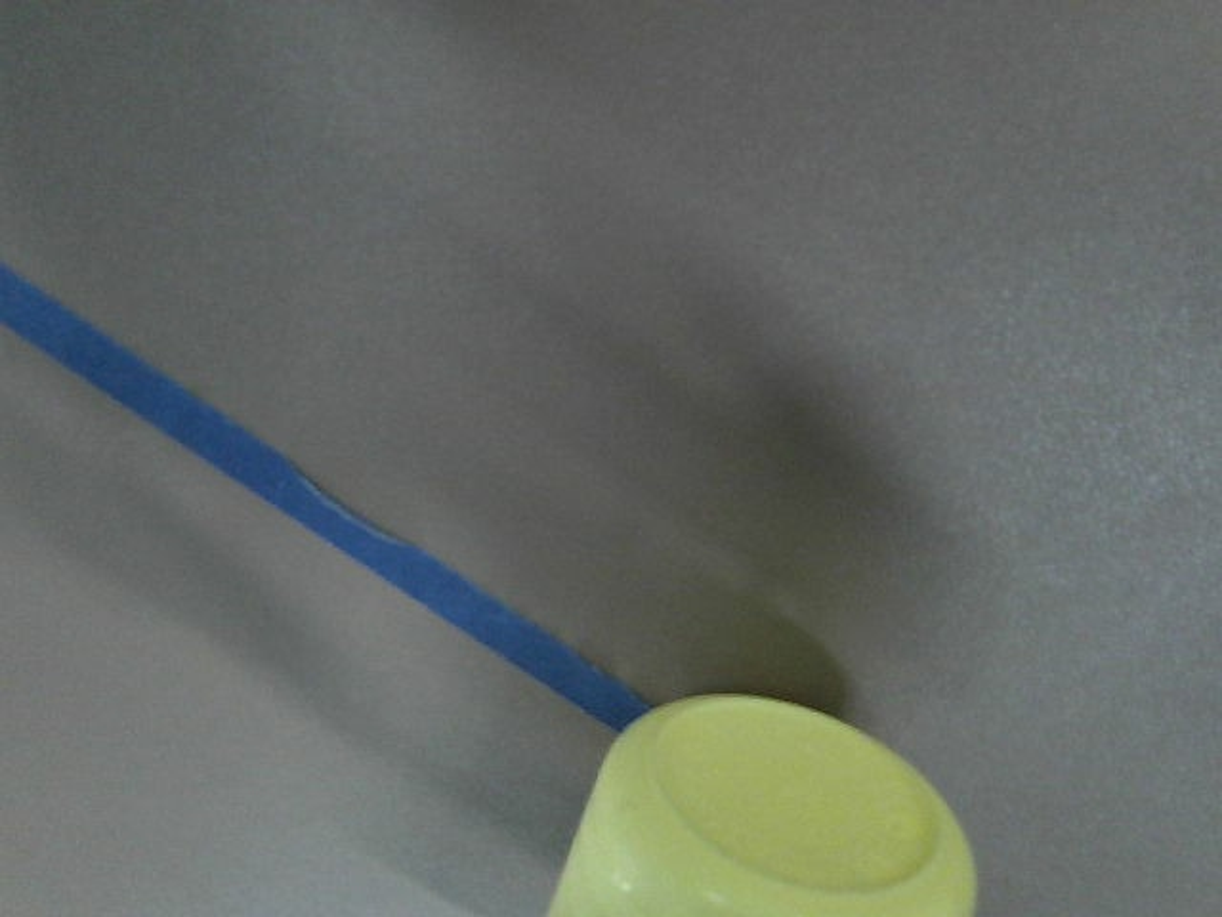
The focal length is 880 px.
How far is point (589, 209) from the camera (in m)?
0.133
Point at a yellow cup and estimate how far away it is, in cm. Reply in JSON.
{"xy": [736, 807], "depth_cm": 13.2}
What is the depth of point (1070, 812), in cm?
16.7
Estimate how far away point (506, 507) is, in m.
0.154
